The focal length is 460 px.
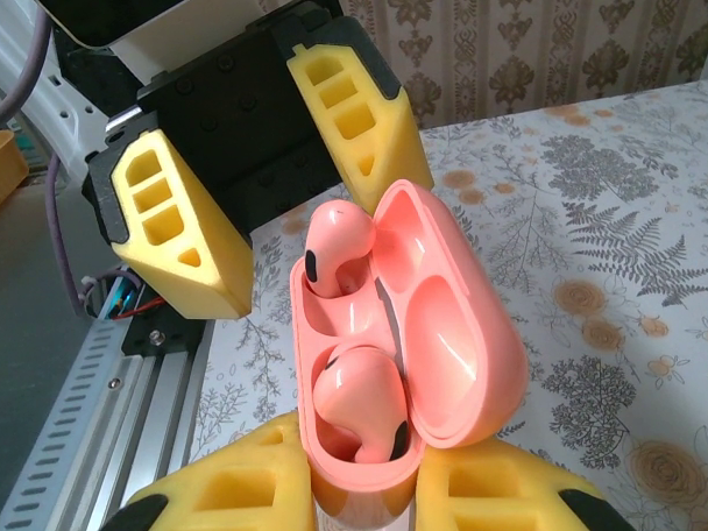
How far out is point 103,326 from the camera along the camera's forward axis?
0.445m

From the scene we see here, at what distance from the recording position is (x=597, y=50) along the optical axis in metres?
0.666

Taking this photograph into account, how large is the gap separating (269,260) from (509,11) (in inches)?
19.02

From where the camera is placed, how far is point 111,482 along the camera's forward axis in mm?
321

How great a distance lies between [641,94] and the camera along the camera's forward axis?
2.055 feet

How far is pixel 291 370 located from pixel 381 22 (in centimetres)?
49.8

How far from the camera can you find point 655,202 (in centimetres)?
45.3

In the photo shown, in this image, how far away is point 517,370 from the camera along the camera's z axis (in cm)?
6.1

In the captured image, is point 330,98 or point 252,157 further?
point 252,157

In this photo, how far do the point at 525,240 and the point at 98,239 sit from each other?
19.78 inches

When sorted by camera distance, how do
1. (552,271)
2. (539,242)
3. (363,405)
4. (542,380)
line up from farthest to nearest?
(539,242) > (552,271) > (542,380) > (363,405)

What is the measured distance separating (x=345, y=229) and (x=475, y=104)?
685 mm

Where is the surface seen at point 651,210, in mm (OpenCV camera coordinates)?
(295, -55, 444)

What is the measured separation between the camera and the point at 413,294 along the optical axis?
0.084 meters

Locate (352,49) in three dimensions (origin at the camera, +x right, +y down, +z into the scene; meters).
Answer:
(-0.001, -0.064, 0.135)

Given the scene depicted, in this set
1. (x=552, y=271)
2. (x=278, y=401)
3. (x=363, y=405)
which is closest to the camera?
(x=363, y=405)

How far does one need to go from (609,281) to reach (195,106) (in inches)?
14.27

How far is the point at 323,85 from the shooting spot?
132 millimetres

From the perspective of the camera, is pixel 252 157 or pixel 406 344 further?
pixel 252 157

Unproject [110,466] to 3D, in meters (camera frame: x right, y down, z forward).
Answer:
(-0.179, 0.147, 0.330)

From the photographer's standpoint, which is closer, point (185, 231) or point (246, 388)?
point (185, 231)

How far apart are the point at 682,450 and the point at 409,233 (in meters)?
0.287

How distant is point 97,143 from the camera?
35.3 cm
